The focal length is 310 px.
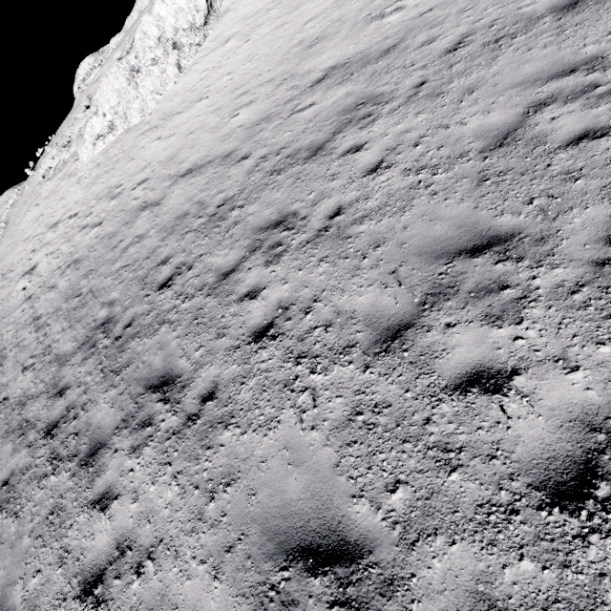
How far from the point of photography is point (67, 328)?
31.9ft

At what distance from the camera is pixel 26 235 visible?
1945 cm

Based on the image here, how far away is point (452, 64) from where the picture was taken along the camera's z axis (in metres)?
7.02

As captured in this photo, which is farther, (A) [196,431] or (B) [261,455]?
(A) [196,431]

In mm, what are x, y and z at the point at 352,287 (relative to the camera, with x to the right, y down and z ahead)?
(746, -279, 4824)

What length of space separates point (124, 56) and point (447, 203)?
2058cm

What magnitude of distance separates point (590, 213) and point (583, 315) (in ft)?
4.93

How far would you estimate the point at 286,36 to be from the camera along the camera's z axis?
42.5ft

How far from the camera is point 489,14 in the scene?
7.47m

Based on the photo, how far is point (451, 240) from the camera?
176 inches

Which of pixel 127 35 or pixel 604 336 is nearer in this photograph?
pixel 604 336

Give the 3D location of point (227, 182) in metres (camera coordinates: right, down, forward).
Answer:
(-2.37, -3.74, 9.32)

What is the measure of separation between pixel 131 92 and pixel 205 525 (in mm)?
21121

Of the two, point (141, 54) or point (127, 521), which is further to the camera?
point (141, 54)

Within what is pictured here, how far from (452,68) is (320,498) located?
891cm

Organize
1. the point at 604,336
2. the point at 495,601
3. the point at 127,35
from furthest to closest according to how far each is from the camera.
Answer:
the point at 127,35 > the point at 604,336 > the point at 495,601

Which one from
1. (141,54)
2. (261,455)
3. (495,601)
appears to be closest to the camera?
(495,601)

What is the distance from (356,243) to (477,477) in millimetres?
3758

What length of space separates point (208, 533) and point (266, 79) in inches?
564

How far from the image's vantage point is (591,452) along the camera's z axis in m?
2.57

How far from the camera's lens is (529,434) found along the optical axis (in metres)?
2.83

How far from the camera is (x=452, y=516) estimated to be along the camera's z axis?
2.75m

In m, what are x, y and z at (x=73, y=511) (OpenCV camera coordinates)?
(-3.88, 3.44, 5.10)
